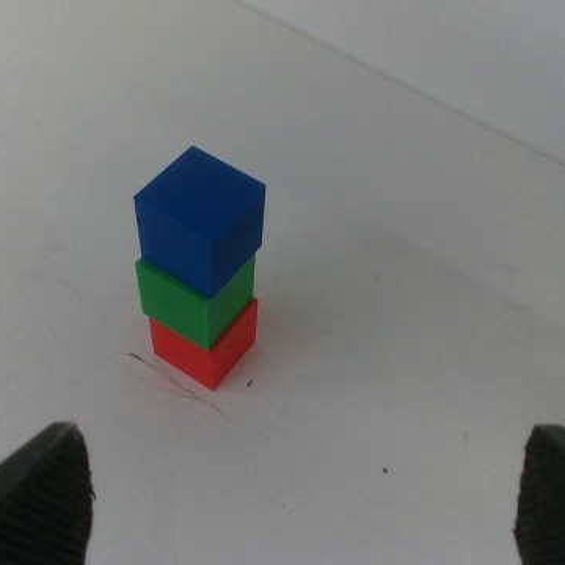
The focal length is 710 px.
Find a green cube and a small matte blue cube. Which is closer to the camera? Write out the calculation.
Green cube: at (198, 316), depth ≈ 40.9 cm
Small matte blue cube: at (198, 206), depth ≈ 36.2 cm
Compare the depths: 36.2 < 40.9
Answer: small matte blue cube
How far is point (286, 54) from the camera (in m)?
0.685
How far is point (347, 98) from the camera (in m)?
0.654
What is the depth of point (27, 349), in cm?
48.9
